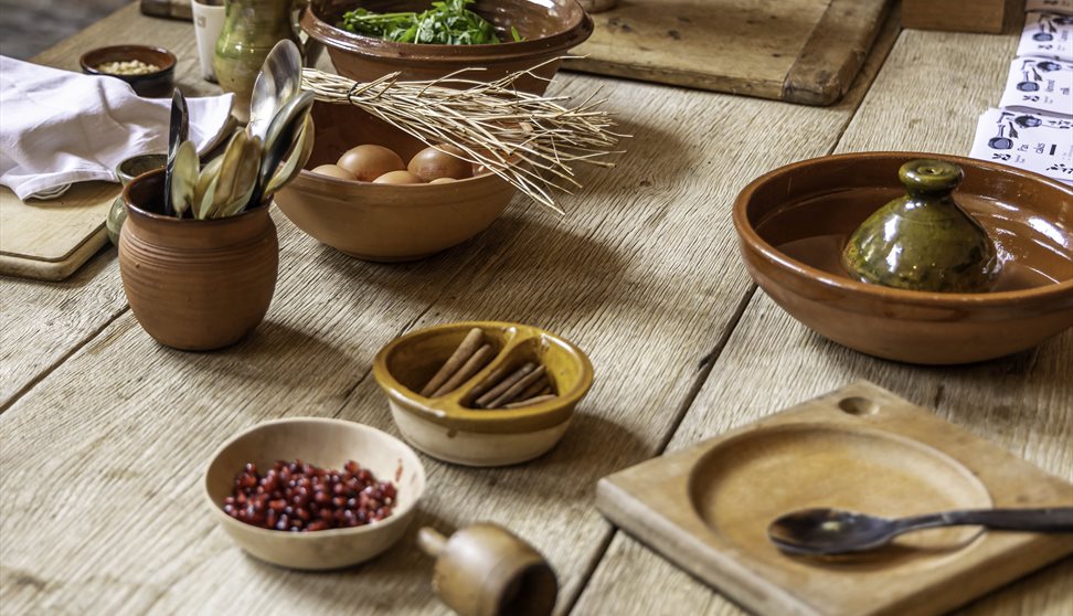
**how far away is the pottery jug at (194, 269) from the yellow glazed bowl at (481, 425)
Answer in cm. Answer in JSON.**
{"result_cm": 30}

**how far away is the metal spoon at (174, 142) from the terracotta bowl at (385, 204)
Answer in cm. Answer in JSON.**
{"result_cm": 20}

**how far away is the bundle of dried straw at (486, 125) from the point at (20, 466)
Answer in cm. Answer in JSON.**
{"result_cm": 55}

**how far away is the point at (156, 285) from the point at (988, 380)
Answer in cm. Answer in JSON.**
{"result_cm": 69}

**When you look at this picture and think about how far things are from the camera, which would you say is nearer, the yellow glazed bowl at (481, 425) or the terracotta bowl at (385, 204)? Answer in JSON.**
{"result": "yellow glazed bowl"}

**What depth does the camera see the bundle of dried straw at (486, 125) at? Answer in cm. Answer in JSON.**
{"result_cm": 176}

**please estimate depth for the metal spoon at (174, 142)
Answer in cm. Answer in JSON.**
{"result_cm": 156}

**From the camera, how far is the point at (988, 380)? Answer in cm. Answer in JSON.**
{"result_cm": 156}

